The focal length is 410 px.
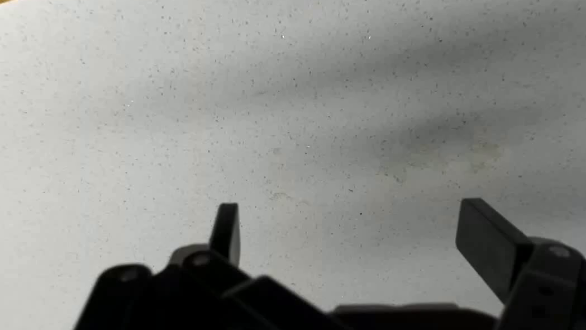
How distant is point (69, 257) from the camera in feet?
1.78

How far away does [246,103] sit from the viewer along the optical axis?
45.4 cm

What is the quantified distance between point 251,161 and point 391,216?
18.8cm

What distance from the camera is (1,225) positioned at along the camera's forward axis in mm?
524

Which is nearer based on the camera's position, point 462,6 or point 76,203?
point 462,6

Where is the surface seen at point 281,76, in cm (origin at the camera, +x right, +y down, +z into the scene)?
(-1.3, -9.5, 44.1)

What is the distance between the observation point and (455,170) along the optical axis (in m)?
0.49

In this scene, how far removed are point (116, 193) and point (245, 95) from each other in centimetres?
20.9

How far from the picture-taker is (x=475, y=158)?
0.48m

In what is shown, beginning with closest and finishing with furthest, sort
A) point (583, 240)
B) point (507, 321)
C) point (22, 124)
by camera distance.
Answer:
point (507, 321)
point (22, 124)
point (583, 240)

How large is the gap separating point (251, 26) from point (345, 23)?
9.5 centimetres

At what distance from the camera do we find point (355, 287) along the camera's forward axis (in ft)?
1.85

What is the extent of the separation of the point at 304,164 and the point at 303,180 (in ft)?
0.07

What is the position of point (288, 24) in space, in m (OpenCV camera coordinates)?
(-0.005, -0.142, 0.419)

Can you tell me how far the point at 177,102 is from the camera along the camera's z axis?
45.3cm

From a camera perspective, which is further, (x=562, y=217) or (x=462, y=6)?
(x=562, y=217)

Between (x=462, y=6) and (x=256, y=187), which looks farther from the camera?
(x=256, y=187)

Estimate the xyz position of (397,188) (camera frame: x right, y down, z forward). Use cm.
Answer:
(12.5, 2.9, 50.0)

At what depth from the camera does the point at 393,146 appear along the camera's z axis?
47.6 centimetres

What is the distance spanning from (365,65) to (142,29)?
0.769 ft

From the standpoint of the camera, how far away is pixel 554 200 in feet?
1.66

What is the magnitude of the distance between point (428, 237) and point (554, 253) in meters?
0.43

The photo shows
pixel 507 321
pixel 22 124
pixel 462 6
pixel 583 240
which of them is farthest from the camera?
pixel 583 240
